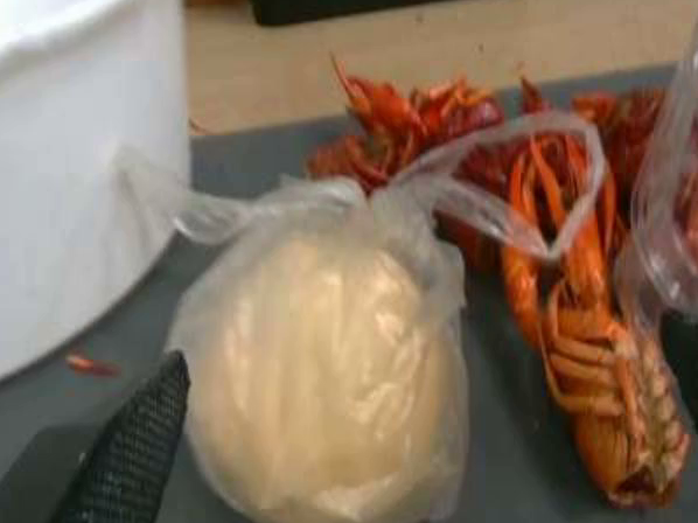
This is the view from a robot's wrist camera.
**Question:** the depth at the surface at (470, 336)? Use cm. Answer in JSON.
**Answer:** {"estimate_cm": 21}

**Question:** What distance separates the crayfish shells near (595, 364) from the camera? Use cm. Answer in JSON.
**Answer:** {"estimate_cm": 16}

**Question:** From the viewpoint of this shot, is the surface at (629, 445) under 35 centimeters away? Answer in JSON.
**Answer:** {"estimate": true}

